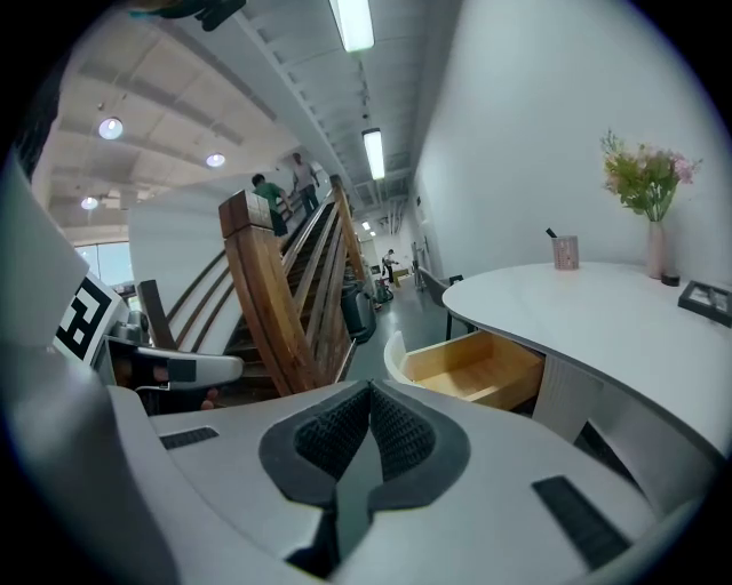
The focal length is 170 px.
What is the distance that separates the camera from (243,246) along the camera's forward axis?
56.5cm

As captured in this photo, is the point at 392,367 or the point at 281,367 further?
the point at 281,367

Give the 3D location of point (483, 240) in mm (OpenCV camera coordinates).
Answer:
(902, -413, 1211)

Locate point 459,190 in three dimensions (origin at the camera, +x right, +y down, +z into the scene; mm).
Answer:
(817, -938, 1355)

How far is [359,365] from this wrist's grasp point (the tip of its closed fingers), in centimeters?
165.9

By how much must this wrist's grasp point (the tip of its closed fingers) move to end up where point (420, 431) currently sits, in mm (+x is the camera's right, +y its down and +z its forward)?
(29, 9, -44)

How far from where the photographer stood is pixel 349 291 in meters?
2.020

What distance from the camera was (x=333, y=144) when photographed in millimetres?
1954

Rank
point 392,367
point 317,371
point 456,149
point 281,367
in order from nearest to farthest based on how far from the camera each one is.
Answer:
point 392,367 → point 281,367 → point 317,371 → point 456,149

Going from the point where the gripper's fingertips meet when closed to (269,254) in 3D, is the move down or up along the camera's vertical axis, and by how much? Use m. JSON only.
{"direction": "up", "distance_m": 0.208}

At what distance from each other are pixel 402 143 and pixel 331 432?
3.307m

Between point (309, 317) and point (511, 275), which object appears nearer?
point (511, 275)

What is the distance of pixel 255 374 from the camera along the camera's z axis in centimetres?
125.1

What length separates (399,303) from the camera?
341.1cm

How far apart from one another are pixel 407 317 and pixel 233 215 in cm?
240.9

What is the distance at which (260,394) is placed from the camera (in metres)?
1.154

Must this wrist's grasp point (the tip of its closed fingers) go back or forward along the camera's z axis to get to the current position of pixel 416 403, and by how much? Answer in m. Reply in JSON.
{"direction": "back", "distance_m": 0.031}

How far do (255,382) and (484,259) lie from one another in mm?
2186

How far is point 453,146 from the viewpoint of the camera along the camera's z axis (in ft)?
3.736

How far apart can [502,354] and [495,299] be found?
208mm

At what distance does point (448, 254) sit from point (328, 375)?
1.985m

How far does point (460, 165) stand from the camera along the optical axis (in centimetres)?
116.5

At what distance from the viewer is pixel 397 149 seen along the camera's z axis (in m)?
2.372

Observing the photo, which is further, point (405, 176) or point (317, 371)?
point (405, 176)

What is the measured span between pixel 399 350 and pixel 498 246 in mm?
1096

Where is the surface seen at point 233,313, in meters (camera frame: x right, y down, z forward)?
(-1.673, 0.265, 1.800)

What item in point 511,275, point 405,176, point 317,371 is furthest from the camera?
point 405,176
